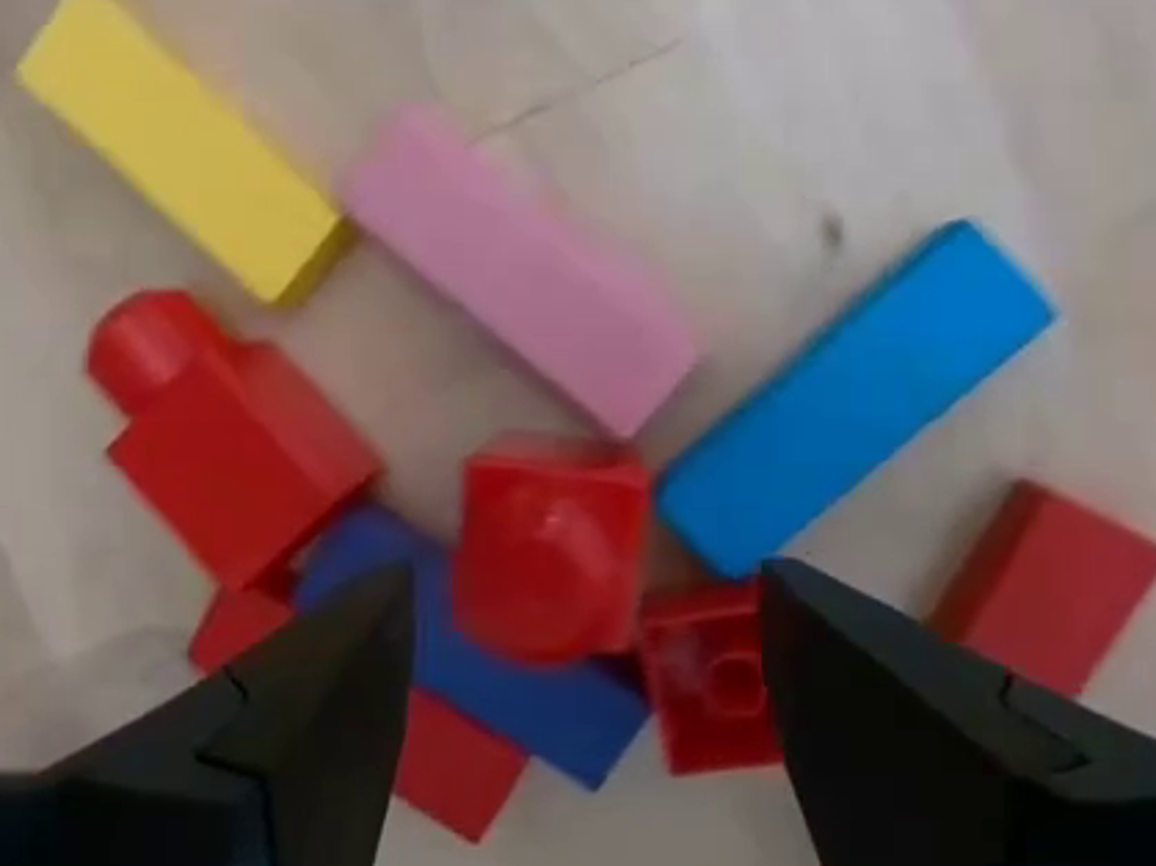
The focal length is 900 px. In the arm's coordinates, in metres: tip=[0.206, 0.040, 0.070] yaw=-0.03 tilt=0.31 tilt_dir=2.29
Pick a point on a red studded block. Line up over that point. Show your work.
Red studded block: pixel (547, 550)
Going straight down, the gripper lands at: (610, 540)
Offset right in the image ~ -0.009 m
Offset up in the image ~ -0.001 m
Image right, in the arm's axes = (cos(yaw), sin(yaw)) = (cos(-0.03), sin(-0.03)) = (1.000, -0.030)
Image up, in the arm's axes = (-sin(yaw), cos(yaw)) = (0.030, 1.000)
Move = offset right * image right + offset up * image up = -0.009 * (1.000, -0.030) + (-0.001) * (0.030, 1.000) = (-0.009, -0.001) m
Target = tip + move = (0.206, 0.040) + (-0.009, -0.001) = (0.197, 0.039) m
Distance to move = sqrt((-0.009)**2 + (-0.001)**2) = 0.009 m
Already lined up (within 0.02 m)? 0.009 < 0.02, so yes
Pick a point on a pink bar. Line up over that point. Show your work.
Pink bar: pixel (520, 268)
Going straight down, the gripper lands at: (610, 540)
Offset right in the image ~ -0.021 m
Offset up in the image ~ 0.042 m
Image right, in the arm's axes = (cos(yaw), sin(yaw)) = (cos(-0.03), sin(-0.03)) = (1.000, -0.030)
Image up, in the arm's axes = (-sin(yaw), cos(yaw)) = (0.030, 1.000)
Move = offset right * image right + offset up * image up = -0.021 * (1.000, -0.030) + 0.042 * (0.030, 1.000) = (-0.020, 0.043) m
Target = tip + move = (0.206, 0.040) + (-0.020, 0.043) = (0.186, 0.083) m
Distance to move = sqrt((-0.020)**2 + 0.043**2) = 0.047 m
Already lined up (within 0.02 m)? 0.047 >= 0.02, so no
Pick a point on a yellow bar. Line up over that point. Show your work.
Yellow bar: pixel (180, 144)
Going straight down, the gripper lands at: (610, 540)
Offset right in the image ~ -0.089 m
Offset up in the image ~ 0.066 m
Image right, in the arm's axes = (cos(yaw), sin(yaw)) = (cos(-0.03), sin(-0.03)) = (1.000, -0.030)
Image up, in the arm's axes = (-sin(yaw), cos(yaw)) = (0.030, 1.000)
Move = offset right * image right + offset up * image up = -0.089 * (1.000, -0.030) + 0.066 * (0.030, 1.000) = (-0.087, 0.069) m
Target = tip + move = (0.206, 0.040) + (-0.087, 0.069) = (0.119, 0.109) m
Distance to move = sqrt((-0.087)**2 + 0.069**2) = 0.111 m
Already lined up (within 0.02 m)? 0.111 >= 0.02, so no
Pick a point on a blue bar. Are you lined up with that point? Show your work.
Blue bar: pixel (856, 393)
Going straight down, the gripper lands at: (610, 540)
Offset right in the image ~ 0.040 m
Offset up in the image ~ 0.020 m
Image right, in the arm's axes = (cos(yaw), sin(yaw)) = (cos(-0.03), sin(-0.03)) = (1.000, -0.030)
Image up, in the arm's axes = (-sin(yaw), cos(yaw)) = (0.030, 1.000)
Move = offset right * image right + offset up * image up = 0.040 * (1.000, -0.030) + 0.020 * (0.030, 1.000) = (0.041, 0.019) m
Target = tip + move = (0.206, 0.040) + (0.041, 0.019) = (0.247, 0.059) m
Distance to move = sqrt(0.041**2 + 0.019**2) = 0.045 m
Lined up (within 0.02 m)? 0.045 >= 0.02, so no
